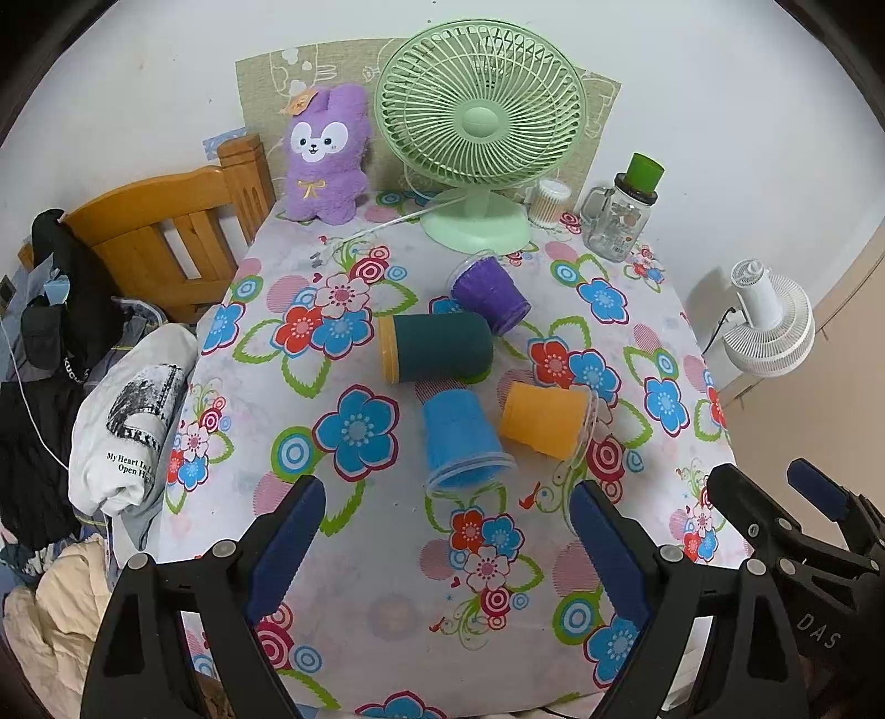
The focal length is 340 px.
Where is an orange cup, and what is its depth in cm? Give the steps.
Pixel: (551, 420)
Endpoints: (539, 452), (556, 387)
Size in pixels = √((556 − 539)² + (452 − 387)²) = 67 px
True size ≈ 6.1 cm
Distance from the camera = focal length × true size ÷ size in pixels = 340 × 6.1 ÷ 67 = 31.0 cm
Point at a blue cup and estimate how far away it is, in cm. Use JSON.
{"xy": [465, 453], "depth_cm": 25.2}
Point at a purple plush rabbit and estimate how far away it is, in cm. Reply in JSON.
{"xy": [327, 138], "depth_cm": 36.3}
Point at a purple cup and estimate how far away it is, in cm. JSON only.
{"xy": [480, 285], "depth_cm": 35.2}
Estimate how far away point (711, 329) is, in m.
0.86
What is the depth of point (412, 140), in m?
0.29
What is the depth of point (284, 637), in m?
0.22
